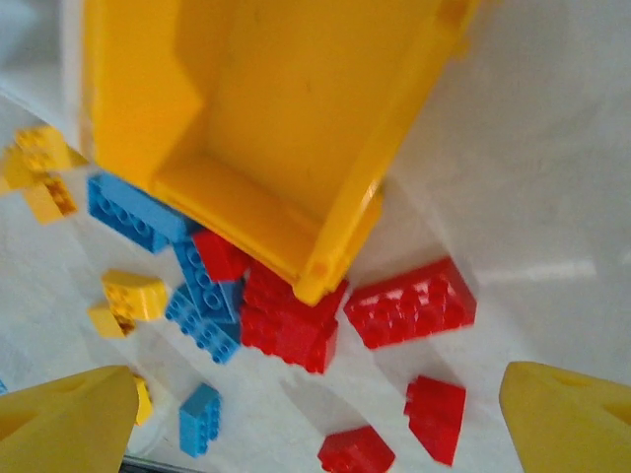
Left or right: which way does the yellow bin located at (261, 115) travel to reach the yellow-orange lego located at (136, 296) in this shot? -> Left
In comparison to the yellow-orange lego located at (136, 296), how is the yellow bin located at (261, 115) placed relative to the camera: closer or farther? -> Closer
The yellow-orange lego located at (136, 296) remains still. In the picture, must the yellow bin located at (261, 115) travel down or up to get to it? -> Down
